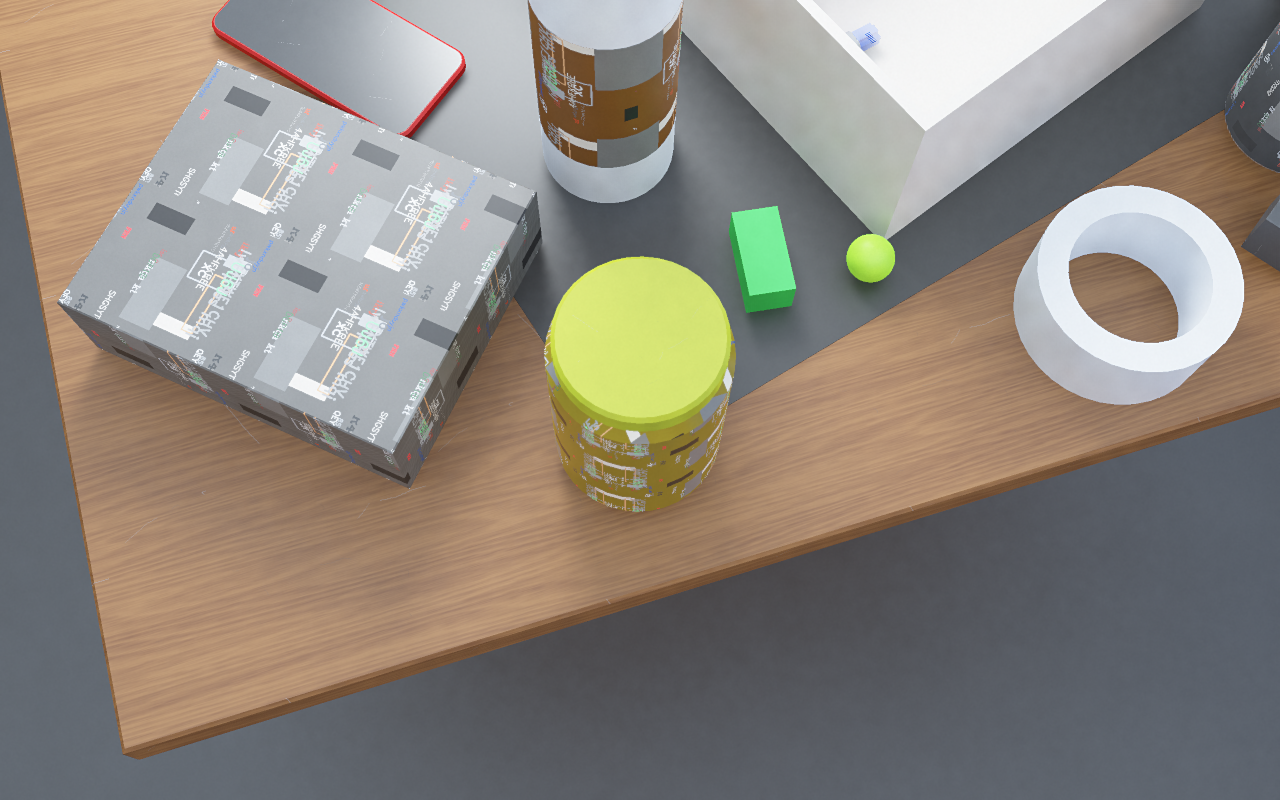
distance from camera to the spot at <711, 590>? around 1378mm
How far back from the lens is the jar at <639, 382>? around 613mm
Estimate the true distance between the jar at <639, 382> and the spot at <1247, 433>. around 1043mm
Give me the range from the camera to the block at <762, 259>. around 760mm
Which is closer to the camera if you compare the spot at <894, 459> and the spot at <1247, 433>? the spot at <894, 459>
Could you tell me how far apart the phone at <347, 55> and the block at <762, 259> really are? around 276mm
